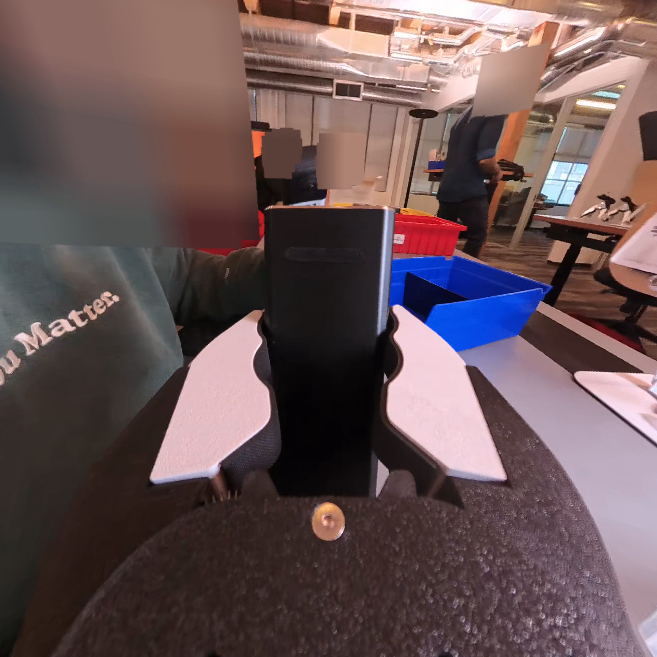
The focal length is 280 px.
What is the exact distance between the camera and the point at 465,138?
204.0 cm

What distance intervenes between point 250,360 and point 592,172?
5764 millimetres

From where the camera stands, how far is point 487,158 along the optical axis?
6.682 ft

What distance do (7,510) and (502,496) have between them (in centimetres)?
25.6

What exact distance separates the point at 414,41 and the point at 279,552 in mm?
6472

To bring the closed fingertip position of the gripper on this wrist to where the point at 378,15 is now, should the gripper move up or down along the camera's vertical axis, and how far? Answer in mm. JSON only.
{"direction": "up", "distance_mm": 4345}

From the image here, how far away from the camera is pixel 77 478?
0.197 meters

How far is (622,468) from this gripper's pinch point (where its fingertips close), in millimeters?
359

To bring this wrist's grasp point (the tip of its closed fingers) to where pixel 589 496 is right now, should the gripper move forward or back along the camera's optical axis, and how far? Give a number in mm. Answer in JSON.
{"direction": "forward", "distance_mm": 106}

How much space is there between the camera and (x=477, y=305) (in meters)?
0.396

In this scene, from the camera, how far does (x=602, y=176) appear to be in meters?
3.847

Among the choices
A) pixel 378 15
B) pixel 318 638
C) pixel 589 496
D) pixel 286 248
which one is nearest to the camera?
pixel 318 638

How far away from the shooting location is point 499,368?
1.388 feet

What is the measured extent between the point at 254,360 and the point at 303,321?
0.96 inches

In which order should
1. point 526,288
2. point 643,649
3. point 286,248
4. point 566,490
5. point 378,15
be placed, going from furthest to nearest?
point 378,15
point 526,288
point 643,649
point 286,248
point 566,490

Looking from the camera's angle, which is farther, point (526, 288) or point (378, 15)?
point (378, 15)

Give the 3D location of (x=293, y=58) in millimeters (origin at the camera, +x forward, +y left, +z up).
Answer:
(4859, 612, 4762)

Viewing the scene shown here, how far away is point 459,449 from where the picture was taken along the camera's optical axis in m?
0.066

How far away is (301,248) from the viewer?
100mm

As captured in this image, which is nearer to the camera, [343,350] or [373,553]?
[373,553]

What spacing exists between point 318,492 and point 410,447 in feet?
0.260

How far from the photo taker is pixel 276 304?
106 mm

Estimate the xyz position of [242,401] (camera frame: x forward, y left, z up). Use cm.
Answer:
(7.8, 2.4, -2.1)

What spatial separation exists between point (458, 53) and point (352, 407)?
6.266 m

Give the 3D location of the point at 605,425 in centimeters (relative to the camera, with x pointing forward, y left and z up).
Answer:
(33.1, -33.3, -11.6)

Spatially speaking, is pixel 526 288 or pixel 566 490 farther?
pixel 526 288

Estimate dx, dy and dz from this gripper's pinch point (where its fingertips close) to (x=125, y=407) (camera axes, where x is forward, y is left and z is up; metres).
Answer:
(0.106, 0.184, -0.080)
